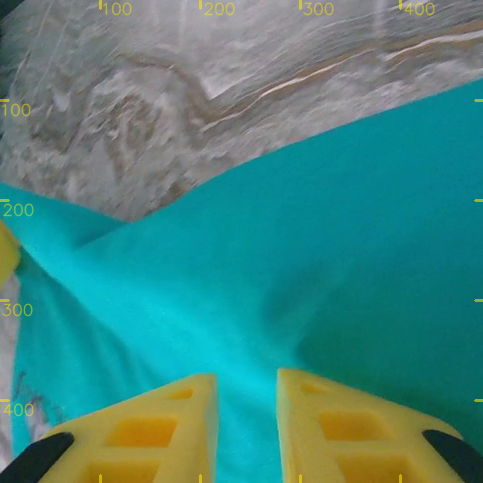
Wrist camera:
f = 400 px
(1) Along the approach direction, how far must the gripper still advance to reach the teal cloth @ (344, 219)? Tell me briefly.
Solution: Roughly 4.3 cm ahead of the tips.
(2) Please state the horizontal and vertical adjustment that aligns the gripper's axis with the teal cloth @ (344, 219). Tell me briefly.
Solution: Correction is 3.0 cm right and 2.6 cm up.
